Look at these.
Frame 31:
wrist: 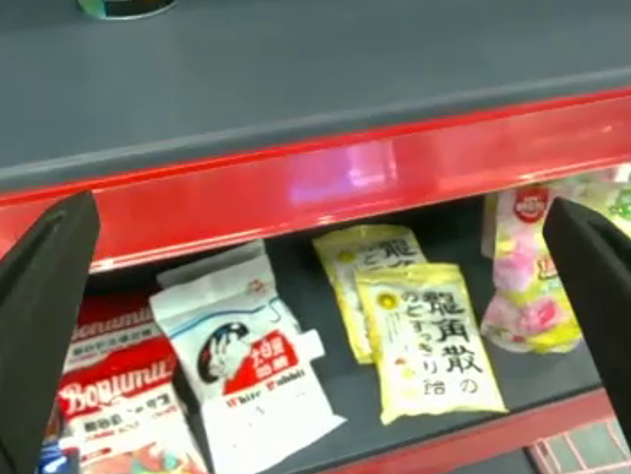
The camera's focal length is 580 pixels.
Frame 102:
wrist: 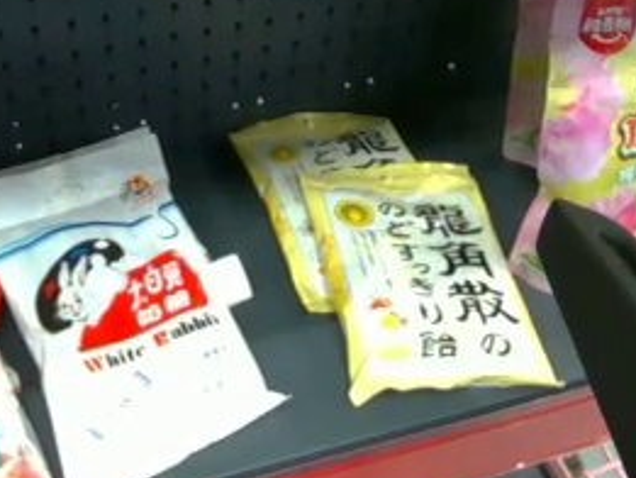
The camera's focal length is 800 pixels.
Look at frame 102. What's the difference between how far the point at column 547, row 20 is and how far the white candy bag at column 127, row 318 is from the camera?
14.9 centimetres
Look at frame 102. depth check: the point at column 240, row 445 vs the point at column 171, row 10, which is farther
The point at column 171, row 10
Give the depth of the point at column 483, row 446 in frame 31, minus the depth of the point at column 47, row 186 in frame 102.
12.6 centimetres
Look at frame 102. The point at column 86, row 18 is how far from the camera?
52.9 centimetres
